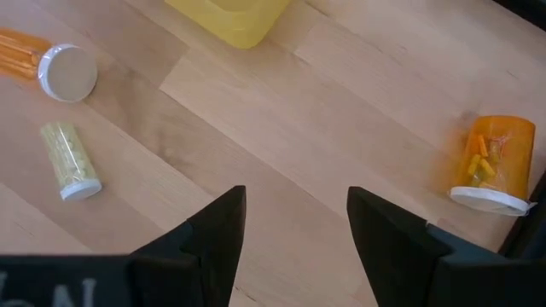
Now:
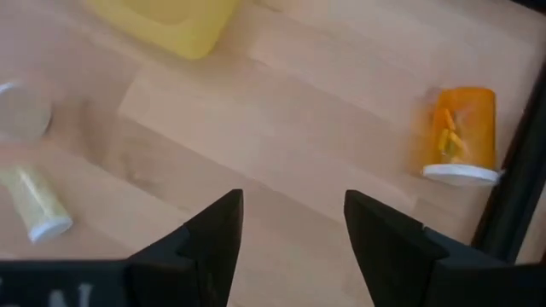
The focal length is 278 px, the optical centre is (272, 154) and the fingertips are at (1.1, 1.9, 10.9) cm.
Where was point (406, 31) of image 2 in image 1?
[450, 52]
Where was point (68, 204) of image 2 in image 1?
[99, 169]
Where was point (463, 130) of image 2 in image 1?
[496, 157]
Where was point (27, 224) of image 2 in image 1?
[61, 182]
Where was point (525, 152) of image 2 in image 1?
out of view
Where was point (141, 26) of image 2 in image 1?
[199, 9]
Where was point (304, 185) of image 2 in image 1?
[327, 184]
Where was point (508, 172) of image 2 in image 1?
[534, 207]
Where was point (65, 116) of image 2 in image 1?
[108, 85]
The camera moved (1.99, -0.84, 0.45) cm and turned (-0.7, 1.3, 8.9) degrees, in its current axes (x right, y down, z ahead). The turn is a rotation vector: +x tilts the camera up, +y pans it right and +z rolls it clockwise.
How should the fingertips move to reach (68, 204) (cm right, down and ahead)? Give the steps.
In image 1: (99, 169)
Lens distortion: small
Without the rotation = (99, 169) rotated by (0.7, -1.3, -8.9) degrees = (95, 193)
Disparity in x = 95 − 68 = 27 px
Pixels from centre = 95 − 272 = -177 px
Depth = (focal length × move right − pixels from centre × move ahead) ÷ disparity = (278 × 1.99 − (-177) × 0.45) ÷ 27 = (553.22 − (-79.65)) ÷ 27 = 632.87 ÷ 27 = 23.4 cm
Right of the camera ≈ -17.4 cm
Down from the camera ≈ 4.3 cm
Offset = (right, down, depth) − fingertips = (-17.4, 4.3, 23.4) − (1.1, 1.9, 10.9) = (-18.5, 2.4, 12.5) cm
Is that point where the fingertips would close? no
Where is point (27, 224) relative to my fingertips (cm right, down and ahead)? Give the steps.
In image 1: (61, 182)
Lens distortion: small
Without the rotation = (61, 182) rotated by (0.7, -1.3, -8.9) degrees = (58, 212)
Disparity in x = 58 − 27 = 31 px
Pixels from centre = 58 − 272 = -214 px
Depth = (focal length × move right − pixels from centre × move ahead) ÷ disparity = (278 × 1.99 − (-214) × 0.45) ÷ 31 = (553.22 − (-96.3)) ÷ 31 = 649.52 ÷ 31 = 21.0 cm
Right of the camera ≈ -18.7 cm
Down from the camera ≈ 5.4 cm
Offset = (right, down, depth) − fingertips = (-18.7, 5.4, 21.0) − (1.1, 1.9, 10.9) = (-19.8, 3.5, 10.1) cm
Is that point where the fingertips would close? no
